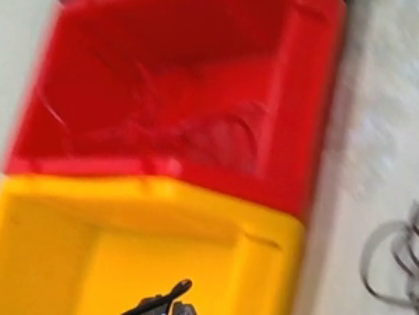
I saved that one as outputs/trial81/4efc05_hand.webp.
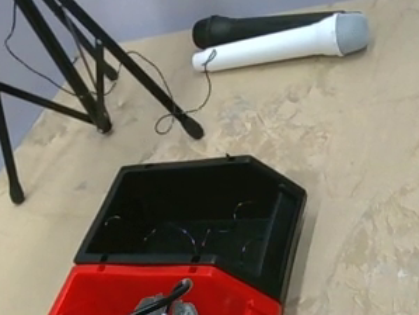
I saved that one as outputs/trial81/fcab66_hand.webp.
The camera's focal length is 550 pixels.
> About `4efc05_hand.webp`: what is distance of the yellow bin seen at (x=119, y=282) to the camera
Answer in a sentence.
The yellow bin seen at (x=119, y=282) sits 13.6 inches from the camera.
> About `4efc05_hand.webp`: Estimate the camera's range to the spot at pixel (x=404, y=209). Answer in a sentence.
The z-distance from the camera to the spot at pixel (x=404, y=209) is 10.3 inches.
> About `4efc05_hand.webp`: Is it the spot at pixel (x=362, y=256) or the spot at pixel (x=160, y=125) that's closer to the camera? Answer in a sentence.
Comparing how far the spot at pixel (x=362, y=256) and the spot at pixel (x=160, y=125) are from the camera, the nearer is the spot at pixel (x=362, y=256).
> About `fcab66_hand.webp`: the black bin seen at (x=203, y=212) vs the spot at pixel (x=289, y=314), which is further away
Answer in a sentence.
In terms of distance to the camera, between the black bin seen at (x=203, y=212) and the spot at pixel (x=289, y=314) the larger belongs to the black bin seen at (x=203, y=212).
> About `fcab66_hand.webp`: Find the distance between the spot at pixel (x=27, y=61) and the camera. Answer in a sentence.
The spot at pixel (x=27, y=61) sits 35.6 inches from the camera.
